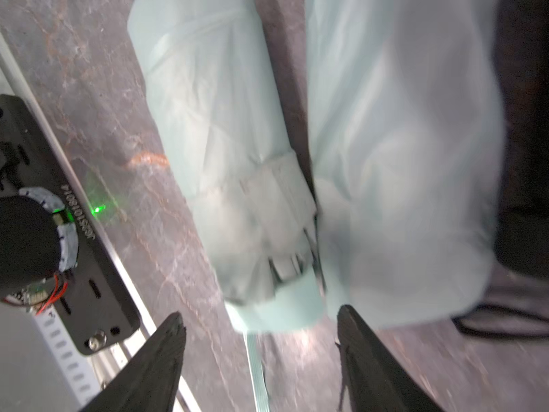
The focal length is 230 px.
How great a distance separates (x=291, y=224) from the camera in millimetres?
103

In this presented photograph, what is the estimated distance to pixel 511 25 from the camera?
10.4 centimetres

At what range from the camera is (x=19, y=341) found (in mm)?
208

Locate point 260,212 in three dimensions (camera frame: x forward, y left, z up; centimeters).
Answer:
(9.8, 0.6, -0.2)

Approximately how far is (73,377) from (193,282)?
0.543 feet

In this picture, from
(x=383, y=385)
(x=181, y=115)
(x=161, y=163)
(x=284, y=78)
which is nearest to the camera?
(x=383, y=385)

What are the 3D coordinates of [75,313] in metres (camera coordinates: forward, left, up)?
(0.176, 0.162, -0.081)

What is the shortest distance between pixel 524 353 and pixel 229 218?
16.0cm

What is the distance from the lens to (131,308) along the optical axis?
17.2 cm

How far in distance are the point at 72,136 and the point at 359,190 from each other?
0.197 m

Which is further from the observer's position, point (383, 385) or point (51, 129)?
point (51, 129)

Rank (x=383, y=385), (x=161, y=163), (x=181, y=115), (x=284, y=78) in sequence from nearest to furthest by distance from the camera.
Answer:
(x=383, y=385) < (x=181, y=115) < (x=284, y=78) < (x=161, y=163)

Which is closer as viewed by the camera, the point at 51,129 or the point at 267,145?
the point at 267,145

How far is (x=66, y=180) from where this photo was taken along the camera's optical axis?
0.538 ft

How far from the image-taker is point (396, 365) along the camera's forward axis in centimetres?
7.0

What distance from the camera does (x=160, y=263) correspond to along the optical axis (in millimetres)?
161

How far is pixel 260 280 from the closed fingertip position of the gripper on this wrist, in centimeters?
1.9

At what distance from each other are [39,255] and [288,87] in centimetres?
18.3

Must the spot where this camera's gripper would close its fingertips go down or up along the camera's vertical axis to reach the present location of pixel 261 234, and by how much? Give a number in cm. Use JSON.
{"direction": "up", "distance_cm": 3.7}

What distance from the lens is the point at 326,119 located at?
0.102 m

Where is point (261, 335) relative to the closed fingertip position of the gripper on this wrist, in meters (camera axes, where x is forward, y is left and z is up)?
(0.058, 0.002, -0.032)

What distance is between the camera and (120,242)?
166mm

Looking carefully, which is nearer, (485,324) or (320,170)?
(320,170)

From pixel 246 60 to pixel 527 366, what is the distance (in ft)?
0.634

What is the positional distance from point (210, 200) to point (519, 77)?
14.2 centimetres

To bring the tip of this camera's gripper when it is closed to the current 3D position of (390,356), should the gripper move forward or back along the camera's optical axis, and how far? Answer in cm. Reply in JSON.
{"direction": "back", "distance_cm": 2.3}

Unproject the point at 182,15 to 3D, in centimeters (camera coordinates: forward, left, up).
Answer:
(8.5, 3.6, 6.9)
